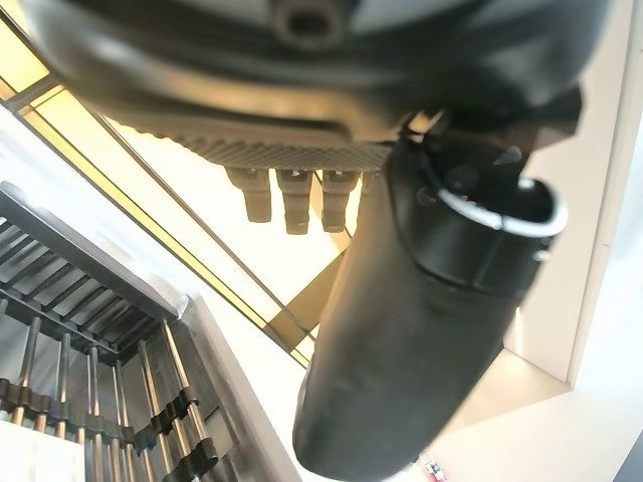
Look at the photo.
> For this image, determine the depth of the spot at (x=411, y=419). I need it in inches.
approx. 2.6 in
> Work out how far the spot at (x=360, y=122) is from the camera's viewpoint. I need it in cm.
approx. 5.7 cm
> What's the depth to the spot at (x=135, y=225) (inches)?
approx. 15.5 in
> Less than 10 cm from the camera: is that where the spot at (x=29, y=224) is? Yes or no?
no
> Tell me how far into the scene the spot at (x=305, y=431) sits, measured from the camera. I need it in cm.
approx. 8.5 cm
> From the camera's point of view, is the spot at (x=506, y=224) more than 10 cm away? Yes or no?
no
